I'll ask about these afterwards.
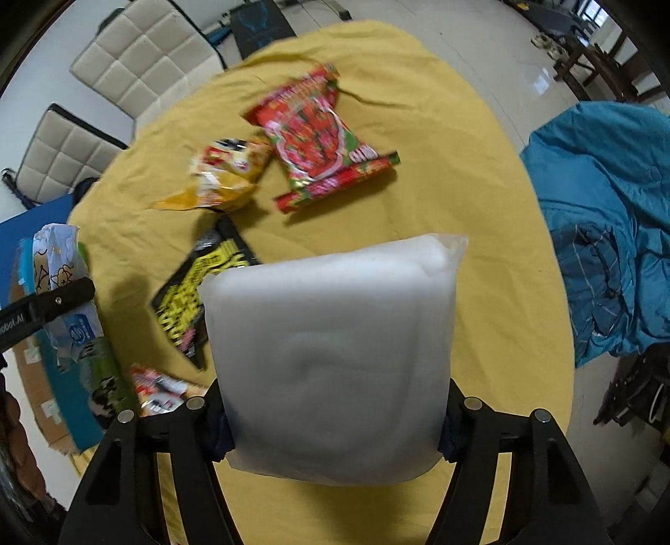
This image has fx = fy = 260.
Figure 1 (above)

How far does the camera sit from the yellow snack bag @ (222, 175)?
Depth: 6.3 inches.
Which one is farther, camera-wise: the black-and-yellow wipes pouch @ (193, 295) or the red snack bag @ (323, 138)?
The black-and-yellow wipes pouch is further.
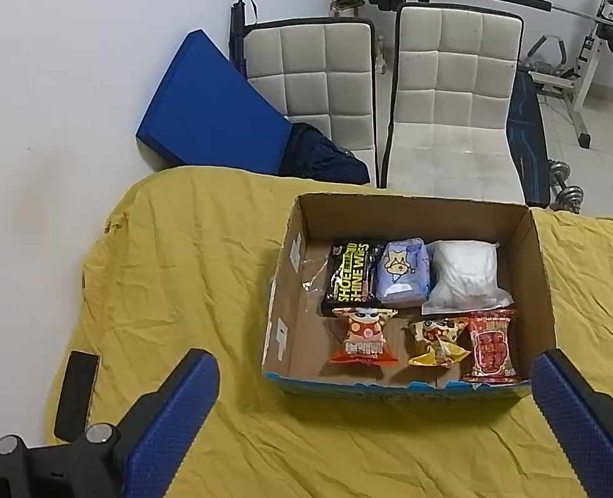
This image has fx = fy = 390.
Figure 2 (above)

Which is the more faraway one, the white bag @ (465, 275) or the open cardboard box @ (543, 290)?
Probably the white bag.
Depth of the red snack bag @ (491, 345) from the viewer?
17.4 inches.
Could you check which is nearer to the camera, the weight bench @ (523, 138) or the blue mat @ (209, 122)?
Going with the blue mat.
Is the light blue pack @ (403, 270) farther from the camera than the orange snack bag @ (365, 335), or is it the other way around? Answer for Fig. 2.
Probably the light blue pack.
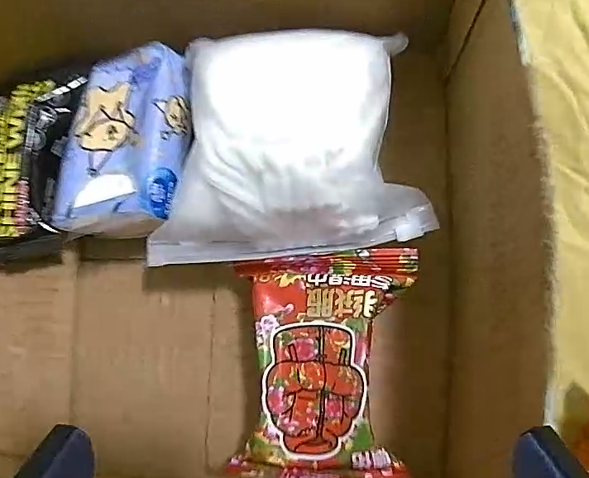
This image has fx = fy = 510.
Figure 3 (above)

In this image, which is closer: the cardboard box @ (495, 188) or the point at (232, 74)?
The cardboard box @ (495, 188) is the nearer one.
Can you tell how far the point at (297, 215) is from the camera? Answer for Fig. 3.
8.2 inches or so.
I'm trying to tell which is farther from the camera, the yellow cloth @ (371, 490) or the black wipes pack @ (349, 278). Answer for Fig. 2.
The black wipes pack is the farther one.
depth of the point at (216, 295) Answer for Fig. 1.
Somewhere near 3.0 inches.
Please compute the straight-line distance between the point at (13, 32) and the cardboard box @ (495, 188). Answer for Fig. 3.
Around 10.3 inches.
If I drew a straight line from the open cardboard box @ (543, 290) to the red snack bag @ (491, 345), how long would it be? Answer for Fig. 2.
Looks like 3.9 inches.
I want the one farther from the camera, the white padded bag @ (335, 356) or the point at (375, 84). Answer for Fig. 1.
Farther: the point at (375, 84)
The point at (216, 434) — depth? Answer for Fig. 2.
I'd say 18.1 inches.
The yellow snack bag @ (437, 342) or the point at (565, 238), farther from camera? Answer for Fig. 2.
The point at (565, 238) is deeper.
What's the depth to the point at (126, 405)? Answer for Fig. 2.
About 19.5 inches.
